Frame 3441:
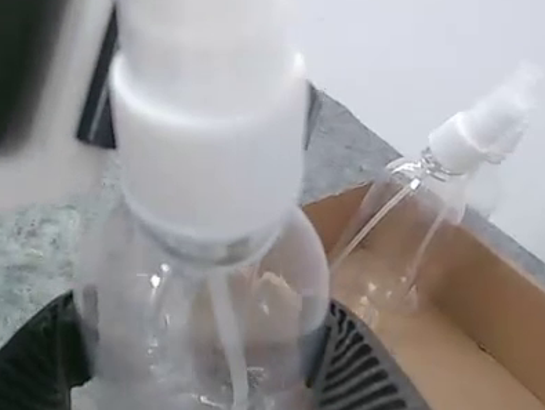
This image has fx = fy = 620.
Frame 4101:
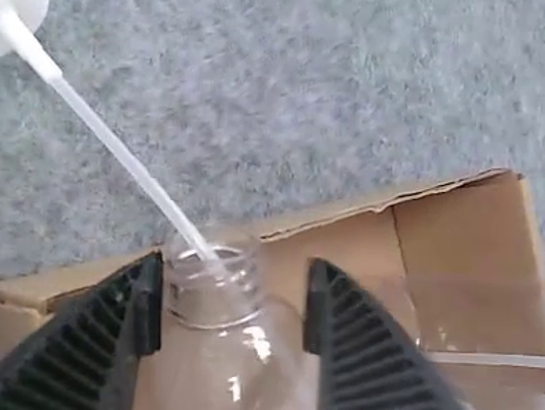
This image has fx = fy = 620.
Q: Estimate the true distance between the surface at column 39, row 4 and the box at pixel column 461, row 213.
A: 146 millimeters.
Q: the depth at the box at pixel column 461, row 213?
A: 211 millimeters.
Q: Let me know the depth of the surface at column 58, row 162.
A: 157 millimeters.
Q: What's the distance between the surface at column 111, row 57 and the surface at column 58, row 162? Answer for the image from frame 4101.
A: 34 millimeters.
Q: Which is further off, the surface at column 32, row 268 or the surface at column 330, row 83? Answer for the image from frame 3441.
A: The surface at column 330, row 83.
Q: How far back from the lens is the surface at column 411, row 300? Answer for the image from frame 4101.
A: 231 millimeters.
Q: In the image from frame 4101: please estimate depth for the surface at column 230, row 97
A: 193 millimeters.
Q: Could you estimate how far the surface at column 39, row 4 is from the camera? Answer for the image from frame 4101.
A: 133 millimeters.
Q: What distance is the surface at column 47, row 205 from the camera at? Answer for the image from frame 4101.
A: 155 millimeters.
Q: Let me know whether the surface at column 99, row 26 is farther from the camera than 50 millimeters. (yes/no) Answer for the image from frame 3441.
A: Yes.
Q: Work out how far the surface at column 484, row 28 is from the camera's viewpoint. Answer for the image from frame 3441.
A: 480 millimeters.
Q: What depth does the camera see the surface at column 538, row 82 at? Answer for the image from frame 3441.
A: 465 millimeters.
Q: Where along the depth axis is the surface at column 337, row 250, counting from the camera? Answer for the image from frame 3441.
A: 348 millimeters.
